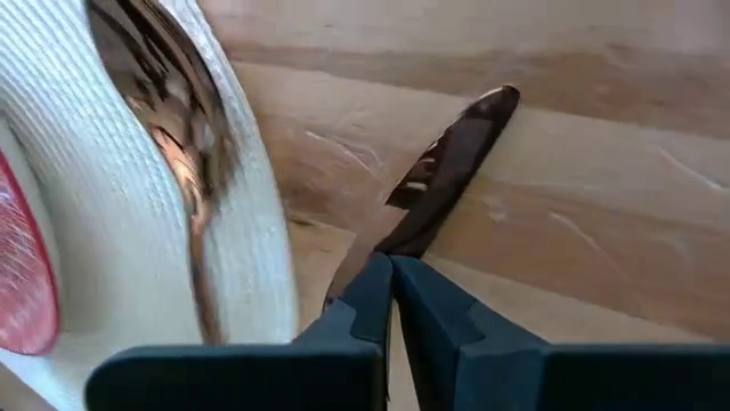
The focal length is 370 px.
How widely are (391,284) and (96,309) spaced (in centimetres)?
16.4

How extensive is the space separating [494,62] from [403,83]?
2.0cm

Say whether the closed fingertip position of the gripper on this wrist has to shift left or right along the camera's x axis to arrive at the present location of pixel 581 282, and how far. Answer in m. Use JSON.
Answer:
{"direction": "right", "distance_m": 0.042}

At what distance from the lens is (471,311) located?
2.76 inches

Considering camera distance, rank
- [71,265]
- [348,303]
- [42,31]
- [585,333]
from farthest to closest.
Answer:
[71,265]
[42,31]
[585,333]
[348,303]

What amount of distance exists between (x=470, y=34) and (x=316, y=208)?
0.06 meters

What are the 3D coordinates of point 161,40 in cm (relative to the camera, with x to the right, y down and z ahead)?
(-5.8, -4.7, 10.5)

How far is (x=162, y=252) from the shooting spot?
0.14m

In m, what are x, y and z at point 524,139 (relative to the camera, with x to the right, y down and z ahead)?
(0.036, -0.015, 0.084)

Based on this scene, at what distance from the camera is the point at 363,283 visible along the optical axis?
8.3 cm

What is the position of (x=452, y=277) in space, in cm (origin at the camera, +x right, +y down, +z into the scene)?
(2.4, 1.9, 10.2)

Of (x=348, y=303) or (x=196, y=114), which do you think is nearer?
(x=348, y=303)

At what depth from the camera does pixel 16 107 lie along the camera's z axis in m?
0.14

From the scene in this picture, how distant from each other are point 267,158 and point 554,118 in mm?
75

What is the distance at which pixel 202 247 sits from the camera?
0.13 m

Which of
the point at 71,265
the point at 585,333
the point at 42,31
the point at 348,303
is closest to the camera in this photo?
the point at 348,303

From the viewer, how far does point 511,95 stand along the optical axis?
0.08 meters

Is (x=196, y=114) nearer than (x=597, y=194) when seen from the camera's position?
No

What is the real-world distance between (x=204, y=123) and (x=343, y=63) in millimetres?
48

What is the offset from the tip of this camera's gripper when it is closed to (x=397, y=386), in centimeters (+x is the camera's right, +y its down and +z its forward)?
(0.0, 4.1, 1.4)

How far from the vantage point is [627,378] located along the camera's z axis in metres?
0.04

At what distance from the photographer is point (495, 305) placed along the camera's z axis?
0.10 meters

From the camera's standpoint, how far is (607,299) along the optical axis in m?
0.09

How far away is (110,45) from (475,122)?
0.364ft

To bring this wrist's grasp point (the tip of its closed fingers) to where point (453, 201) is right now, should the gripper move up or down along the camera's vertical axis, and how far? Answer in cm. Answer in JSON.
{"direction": "up", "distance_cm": 2.0}

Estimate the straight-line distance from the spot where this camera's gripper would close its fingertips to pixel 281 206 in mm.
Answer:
41

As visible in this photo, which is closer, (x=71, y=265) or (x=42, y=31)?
(x=42, y=31)
